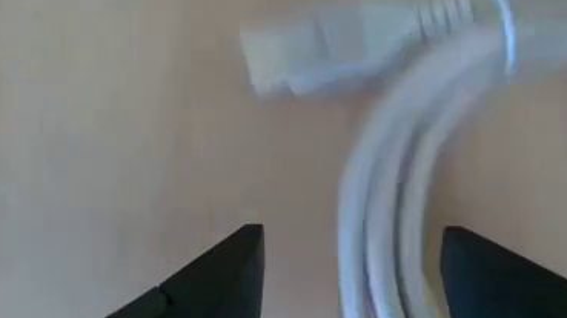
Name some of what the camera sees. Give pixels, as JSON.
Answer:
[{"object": "white coiled cable", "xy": [544, 180]}]

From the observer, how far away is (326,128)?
5.16 inches

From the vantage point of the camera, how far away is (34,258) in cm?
13.5

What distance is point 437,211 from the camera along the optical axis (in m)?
0.127

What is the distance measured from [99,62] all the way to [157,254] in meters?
0.053

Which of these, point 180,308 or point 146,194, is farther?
point 146,194

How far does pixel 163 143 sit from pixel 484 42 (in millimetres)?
86

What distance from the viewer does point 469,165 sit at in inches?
5.03

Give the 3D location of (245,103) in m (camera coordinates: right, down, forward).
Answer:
(-0.010, -0.015, 0.133)

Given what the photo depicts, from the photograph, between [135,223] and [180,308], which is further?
[135,223]

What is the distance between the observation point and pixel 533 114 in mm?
127

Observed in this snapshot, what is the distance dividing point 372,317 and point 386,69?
2.48 inches

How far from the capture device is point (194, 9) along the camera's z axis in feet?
0.439

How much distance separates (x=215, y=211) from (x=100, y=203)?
0.031m

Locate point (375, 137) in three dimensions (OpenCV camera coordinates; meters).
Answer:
(0.023, -0.005, 0.124)

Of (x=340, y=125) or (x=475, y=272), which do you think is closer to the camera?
(x=475, y=272)

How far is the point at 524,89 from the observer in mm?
127

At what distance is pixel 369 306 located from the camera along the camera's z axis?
0.407ft
